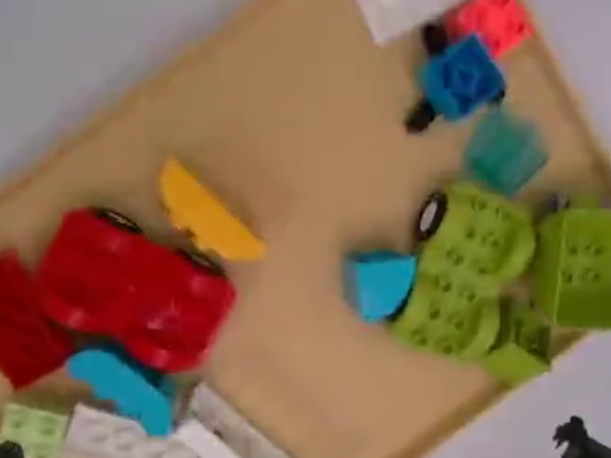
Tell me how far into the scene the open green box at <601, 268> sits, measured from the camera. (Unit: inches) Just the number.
12.2
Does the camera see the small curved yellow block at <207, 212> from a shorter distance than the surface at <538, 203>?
yep
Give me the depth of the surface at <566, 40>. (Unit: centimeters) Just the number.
32.8
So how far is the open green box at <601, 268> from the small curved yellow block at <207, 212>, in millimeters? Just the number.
219
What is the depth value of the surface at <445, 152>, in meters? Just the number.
0.318
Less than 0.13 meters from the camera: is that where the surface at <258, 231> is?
nope
